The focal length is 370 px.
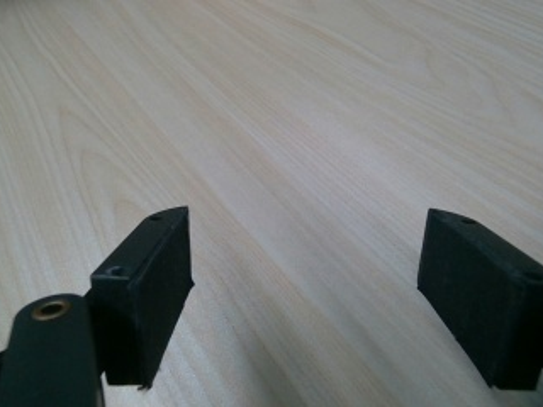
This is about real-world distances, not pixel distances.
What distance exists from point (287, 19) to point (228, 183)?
0.136 m

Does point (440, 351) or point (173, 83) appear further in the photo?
point (173, 83)

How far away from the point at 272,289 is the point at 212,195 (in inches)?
2.02

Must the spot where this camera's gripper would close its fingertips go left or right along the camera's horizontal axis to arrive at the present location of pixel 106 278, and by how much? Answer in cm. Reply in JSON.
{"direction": "left", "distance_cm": 3.7}

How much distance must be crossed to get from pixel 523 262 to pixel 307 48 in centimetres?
18.2

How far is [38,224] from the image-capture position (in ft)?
0.537

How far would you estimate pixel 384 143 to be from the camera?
0.559 ft

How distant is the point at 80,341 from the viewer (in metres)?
0.056

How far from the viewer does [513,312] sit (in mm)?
66

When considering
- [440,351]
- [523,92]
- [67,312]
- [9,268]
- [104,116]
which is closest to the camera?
[67,312]

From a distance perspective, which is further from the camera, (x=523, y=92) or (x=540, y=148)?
(x=523, y=92)

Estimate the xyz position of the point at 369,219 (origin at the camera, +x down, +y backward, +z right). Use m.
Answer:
(0.006, -0.149, 0.039)

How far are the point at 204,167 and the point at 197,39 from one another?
0.357ft

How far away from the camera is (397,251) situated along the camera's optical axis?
139 mm

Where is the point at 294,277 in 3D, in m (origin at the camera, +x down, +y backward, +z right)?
(0.027, -0.138, 0.008)

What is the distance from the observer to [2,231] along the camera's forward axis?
0.163m

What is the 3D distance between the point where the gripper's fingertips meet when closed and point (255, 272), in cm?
3.7

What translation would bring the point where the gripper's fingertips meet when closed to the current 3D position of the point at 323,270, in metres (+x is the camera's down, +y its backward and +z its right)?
(0.019, -0.026, 0.011)

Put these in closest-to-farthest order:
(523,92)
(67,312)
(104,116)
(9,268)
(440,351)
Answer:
(67,312) → (440,351) → (9,268) → (523,92) → (104,116)

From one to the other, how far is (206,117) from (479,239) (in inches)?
5.83

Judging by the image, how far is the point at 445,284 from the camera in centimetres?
8.8

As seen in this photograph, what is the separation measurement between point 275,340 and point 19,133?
0.180 m

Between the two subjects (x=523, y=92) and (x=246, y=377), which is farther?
(x=523, y=92)

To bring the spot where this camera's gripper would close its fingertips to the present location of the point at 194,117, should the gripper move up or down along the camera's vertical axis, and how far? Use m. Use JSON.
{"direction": "up", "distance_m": 0.052}

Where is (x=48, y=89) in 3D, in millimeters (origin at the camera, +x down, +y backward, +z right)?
(-70, -222, -136)

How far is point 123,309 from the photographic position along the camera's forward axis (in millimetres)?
65

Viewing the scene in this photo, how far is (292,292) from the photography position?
0.134 metres
